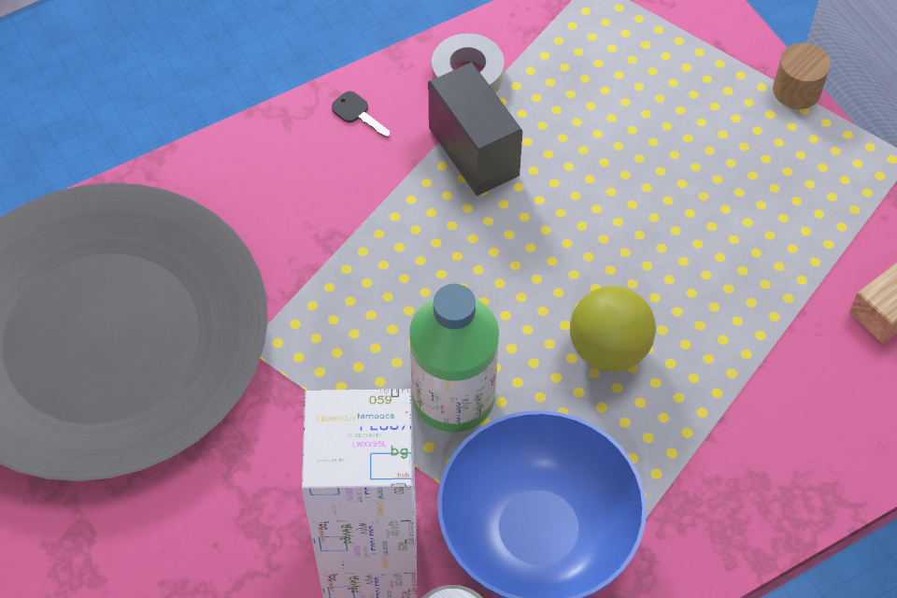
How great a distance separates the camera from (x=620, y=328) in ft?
3.881

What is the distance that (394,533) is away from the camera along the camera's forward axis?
1026 millimetres

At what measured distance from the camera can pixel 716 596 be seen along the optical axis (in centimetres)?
114.1

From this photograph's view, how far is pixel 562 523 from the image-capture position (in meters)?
1.165

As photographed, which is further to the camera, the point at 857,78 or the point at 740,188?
the point at 857,78

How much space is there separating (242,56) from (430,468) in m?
1.515

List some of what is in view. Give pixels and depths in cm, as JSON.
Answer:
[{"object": "plate", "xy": [121, 329], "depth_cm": 125.1}, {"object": "box", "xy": [361, 491], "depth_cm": 96.8}]

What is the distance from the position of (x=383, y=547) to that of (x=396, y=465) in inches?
3.97

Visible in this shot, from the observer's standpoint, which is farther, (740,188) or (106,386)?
(740,188)

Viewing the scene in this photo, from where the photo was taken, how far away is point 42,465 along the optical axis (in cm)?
117.1

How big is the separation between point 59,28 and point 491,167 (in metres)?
1.516

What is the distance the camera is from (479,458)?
1.169m

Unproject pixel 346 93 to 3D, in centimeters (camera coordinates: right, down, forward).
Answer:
(-9.0, -18.0, 137.2)

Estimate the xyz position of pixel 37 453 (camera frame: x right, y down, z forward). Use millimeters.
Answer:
(-310, 117, 1181)

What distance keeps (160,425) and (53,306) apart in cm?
14.7

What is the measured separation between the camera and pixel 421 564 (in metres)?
1.154

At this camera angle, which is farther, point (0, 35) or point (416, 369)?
point (0, 35)

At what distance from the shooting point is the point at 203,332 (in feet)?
4.095
